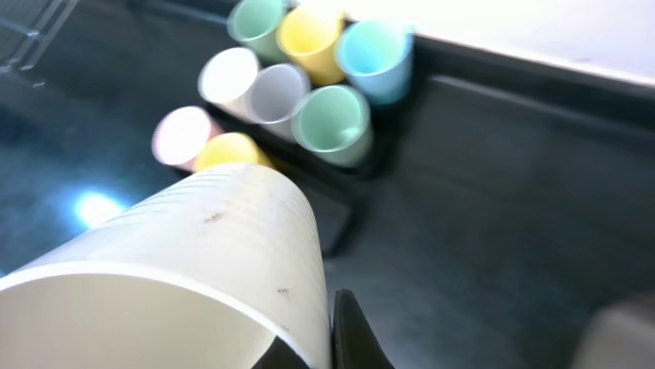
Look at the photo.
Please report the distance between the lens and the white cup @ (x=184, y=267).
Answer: 6.2 cm
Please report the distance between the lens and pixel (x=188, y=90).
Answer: 53.0 cm
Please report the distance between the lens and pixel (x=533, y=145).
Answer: 34.8 cm
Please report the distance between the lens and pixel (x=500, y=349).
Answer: 30.9 cm
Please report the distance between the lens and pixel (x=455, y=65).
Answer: 38.0 cm
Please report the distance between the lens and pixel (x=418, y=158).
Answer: 38.3 cm
